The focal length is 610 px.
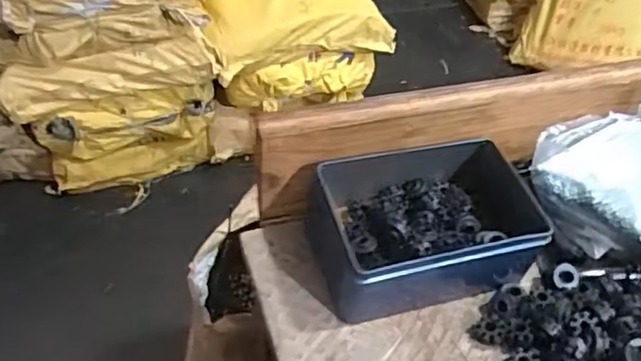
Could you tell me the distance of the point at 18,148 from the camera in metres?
1.41

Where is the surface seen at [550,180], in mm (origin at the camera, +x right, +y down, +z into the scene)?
(189, 0, 499)

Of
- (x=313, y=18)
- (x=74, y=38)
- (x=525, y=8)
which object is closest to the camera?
(x=74, y=38)

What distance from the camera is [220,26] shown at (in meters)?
1.30

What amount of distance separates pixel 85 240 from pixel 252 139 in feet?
1.54

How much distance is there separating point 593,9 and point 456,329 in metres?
1.81

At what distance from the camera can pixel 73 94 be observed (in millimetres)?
1307

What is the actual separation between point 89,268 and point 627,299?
1.22 metres

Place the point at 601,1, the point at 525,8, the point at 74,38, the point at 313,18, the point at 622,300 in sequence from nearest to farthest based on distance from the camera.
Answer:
the point at 622,300 < the point at 74,38 < the point at 313,18 < the point at 601,1 < the point at 525,8

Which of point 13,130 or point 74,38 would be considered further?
point 13,130

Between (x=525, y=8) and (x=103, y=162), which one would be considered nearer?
(x=103, y=162)

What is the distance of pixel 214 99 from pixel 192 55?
268 mm

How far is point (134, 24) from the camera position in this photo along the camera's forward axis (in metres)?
1.23

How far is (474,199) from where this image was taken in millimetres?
480

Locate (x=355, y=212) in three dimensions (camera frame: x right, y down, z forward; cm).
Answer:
(2.7, 2.5, 47.2)

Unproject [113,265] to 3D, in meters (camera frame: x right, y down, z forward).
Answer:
(-0.469, 0.191, 1.396)

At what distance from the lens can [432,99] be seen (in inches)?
17.66

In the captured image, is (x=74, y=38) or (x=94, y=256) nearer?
(x=74, y=38)

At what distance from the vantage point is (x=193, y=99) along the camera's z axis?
4.641 ft

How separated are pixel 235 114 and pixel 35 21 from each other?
549mm

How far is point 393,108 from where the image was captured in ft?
1.44

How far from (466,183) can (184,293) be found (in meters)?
1.02

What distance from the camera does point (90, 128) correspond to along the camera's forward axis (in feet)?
4.52
